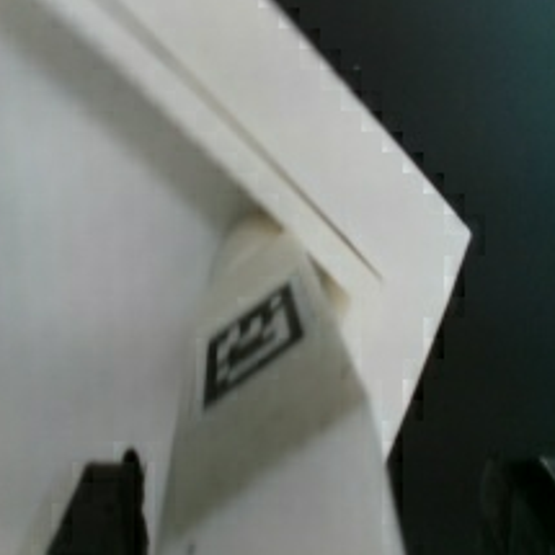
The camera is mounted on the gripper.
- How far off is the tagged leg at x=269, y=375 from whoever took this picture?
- 7.4 cm
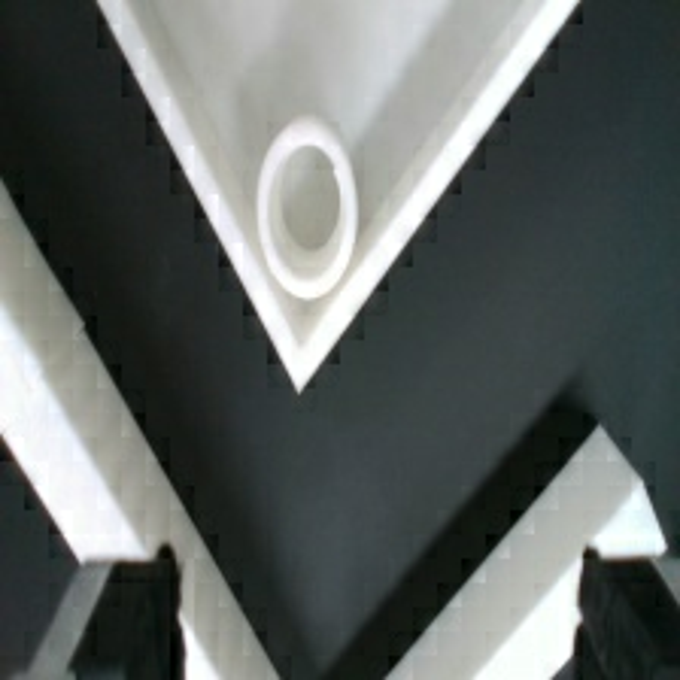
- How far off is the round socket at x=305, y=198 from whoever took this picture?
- 18.4 cm
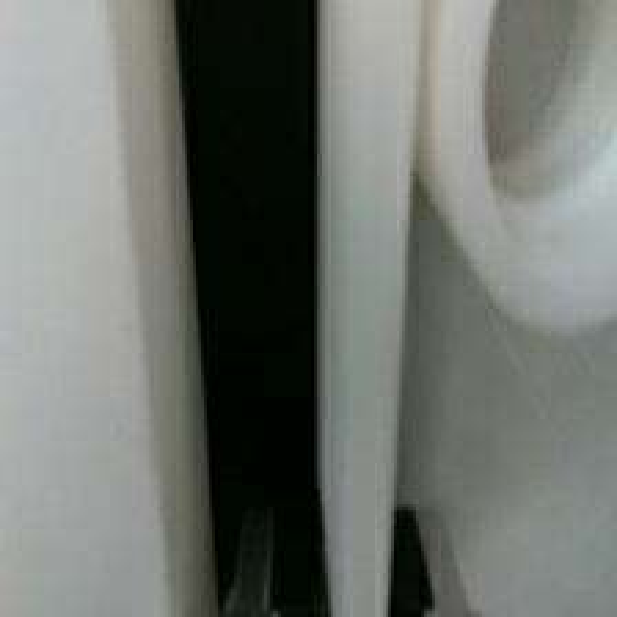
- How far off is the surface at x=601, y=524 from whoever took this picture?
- 9.7 cm
